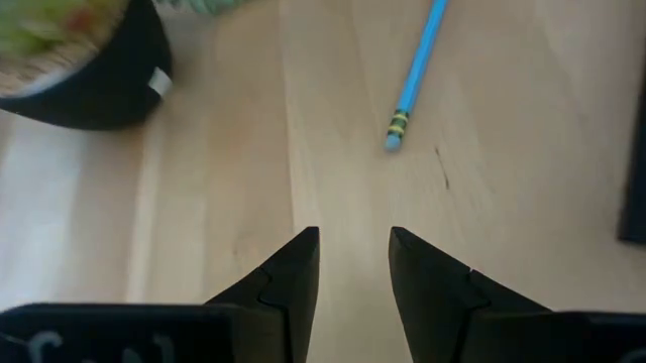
If you tore the picture into two strips with a vertical tear separating the blue pencil at (418, 69) from the potted plant at (86, 51), which strip would the blue pencil at (418, 69) be on, the left or right strip? Right.
Would pulling the blue pencil at (418, 69) toward the potted plant at (86, 51) mean dragging it to the left in the image? Yes.
